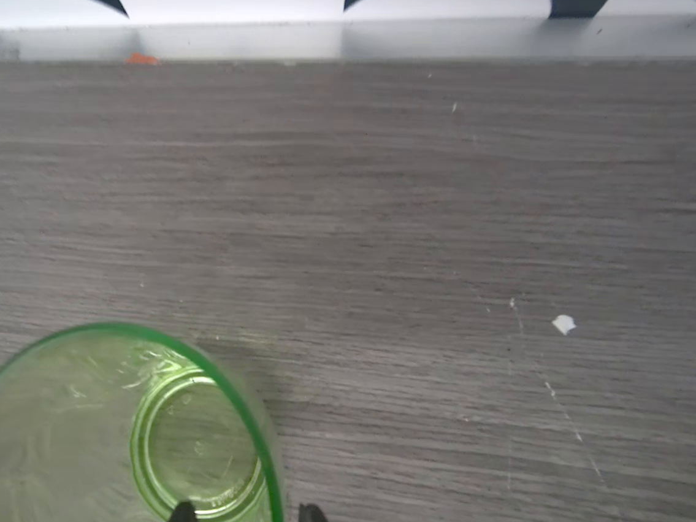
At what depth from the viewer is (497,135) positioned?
0.208m

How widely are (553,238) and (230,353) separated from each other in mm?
145

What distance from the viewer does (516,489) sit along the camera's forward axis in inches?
6.80

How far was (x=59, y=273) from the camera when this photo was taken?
0.584 ft

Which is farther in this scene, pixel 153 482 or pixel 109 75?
pixel 109 75

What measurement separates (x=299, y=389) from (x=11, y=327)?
146 millimetres

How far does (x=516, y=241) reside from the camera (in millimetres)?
197

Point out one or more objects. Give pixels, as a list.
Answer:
- green glass (68, 491)

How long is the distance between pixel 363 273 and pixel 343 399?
5.2cm

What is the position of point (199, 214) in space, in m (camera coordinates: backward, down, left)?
(-0.190, -0.021, 0.073)

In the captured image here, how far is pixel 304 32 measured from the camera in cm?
22.8

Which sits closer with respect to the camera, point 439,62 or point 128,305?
point 128,305

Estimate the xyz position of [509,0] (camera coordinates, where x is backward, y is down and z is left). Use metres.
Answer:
(-0.231, -0.117, -0.073)

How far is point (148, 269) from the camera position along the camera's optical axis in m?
0.182

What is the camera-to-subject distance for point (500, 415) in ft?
0.587

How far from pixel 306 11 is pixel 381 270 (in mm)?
139

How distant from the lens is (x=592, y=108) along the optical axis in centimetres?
21.3

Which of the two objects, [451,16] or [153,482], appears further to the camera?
[451,16]
